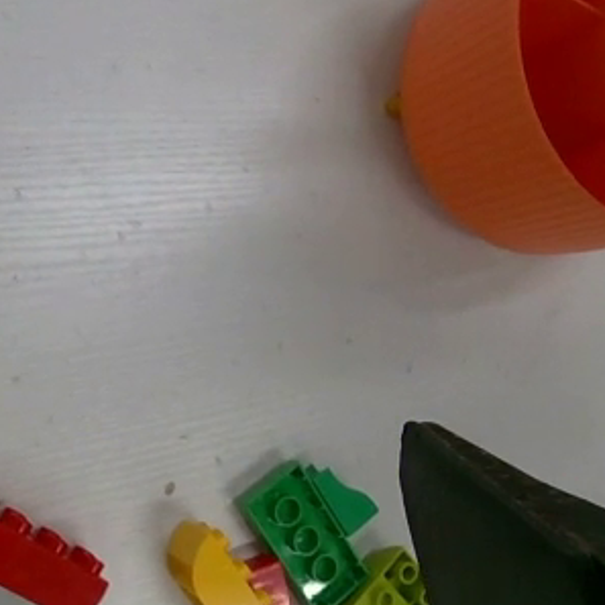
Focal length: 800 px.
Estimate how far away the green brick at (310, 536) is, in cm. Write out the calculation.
Real size ≈ 2.9 cm
Opposite edges: (280, 557), (336, 519)
Apparent size = √((336 − 280)² + (557 − 519)²) = 68 px
Distance from the camera = focal length × real size / apparent size = 800 × 2.9 / 68 = 34.1 cm
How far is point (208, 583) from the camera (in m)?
0.310
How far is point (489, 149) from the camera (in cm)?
31.6
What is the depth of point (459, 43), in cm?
31.7
